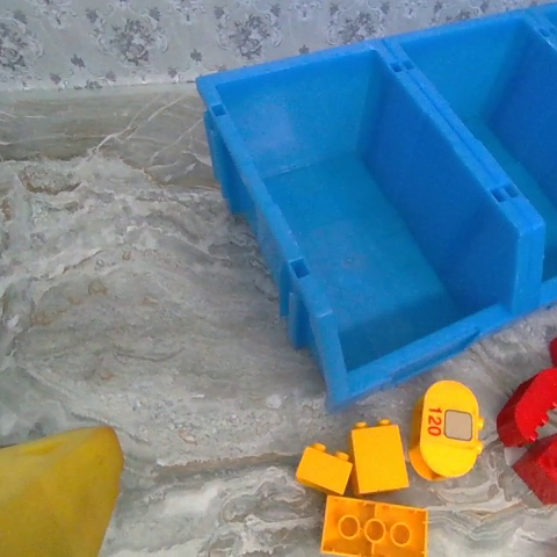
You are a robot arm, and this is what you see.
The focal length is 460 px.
For a grab at the centre of this view, which way would the grab be too far relative to the blue bin seen at (435, 185), left or right? Left.
If a wipe transition reveals the image starting from the right edge, is the gripper revealed before or after the orange rounded lego seen at (446, 446)? After.
